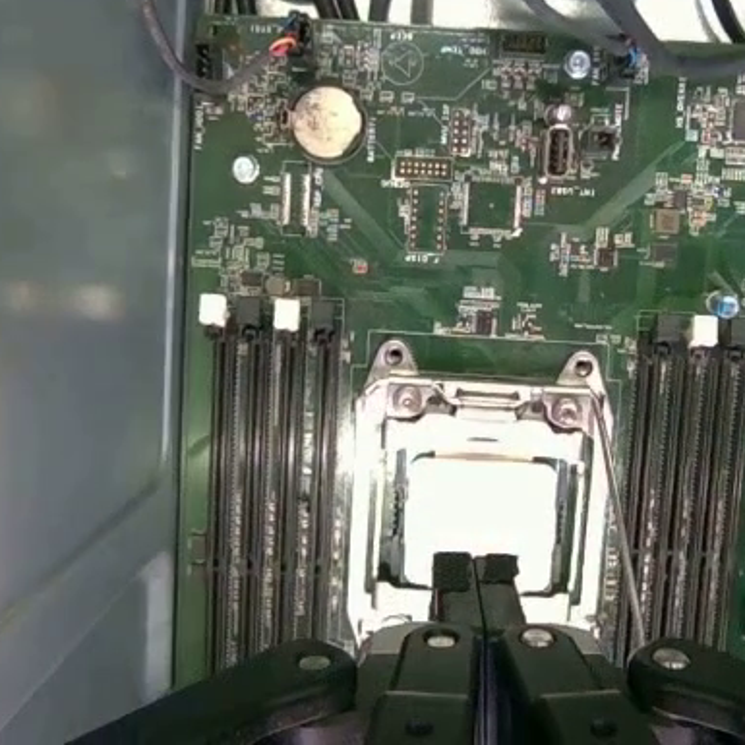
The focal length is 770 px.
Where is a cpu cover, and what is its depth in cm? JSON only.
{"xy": [484, 399], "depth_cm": 22.3}
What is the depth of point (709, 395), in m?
0.223
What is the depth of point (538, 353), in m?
0.227
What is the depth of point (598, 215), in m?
0.224
